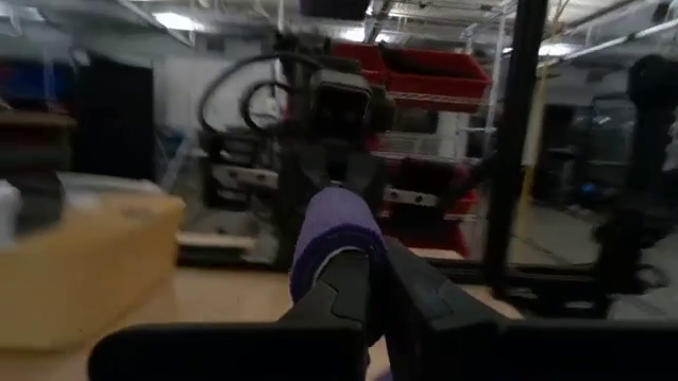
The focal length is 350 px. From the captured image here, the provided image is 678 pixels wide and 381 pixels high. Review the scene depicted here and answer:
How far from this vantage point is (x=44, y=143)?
10.224ft

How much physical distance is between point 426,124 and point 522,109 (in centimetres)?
161.8

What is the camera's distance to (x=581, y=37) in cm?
413.8

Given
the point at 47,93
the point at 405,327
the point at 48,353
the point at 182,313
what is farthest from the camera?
the point at 47,93

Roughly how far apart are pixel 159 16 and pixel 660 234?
5223mm

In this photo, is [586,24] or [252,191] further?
[586,24]

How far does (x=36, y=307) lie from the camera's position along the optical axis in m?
0.328

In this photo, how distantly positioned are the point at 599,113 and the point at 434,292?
525.4cm

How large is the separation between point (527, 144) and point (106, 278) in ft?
2.057

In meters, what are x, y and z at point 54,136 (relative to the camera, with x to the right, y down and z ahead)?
(-2.645, -0.504, 3.188)

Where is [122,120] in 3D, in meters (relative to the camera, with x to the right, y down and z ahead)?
(-2.504, -0.811, 3.973)

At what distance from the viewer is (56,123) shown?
10.239 ft

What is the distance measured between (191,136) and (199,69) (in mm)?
876

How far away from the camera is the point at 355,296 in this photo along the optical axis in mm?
66

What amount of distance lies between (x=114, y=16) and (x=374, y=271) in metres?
5.703

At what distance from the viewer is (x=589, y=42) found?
161.42 inches

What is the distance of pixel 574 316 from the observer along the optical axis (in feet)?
1.984

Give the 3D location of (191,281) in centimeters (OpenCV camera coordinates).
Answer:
(-23.4, 14.5, 54.4)

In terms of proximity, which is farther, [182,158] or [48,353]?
[182,158]

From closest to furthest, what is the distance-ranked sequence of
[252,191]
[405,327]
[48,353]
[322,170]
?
1. [405,327]
2. [322,170]
3. [252,191]
4. [48,353]

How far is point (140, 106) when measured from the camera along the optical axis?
4.111m

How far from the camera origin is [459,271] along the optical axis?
0.634 meters
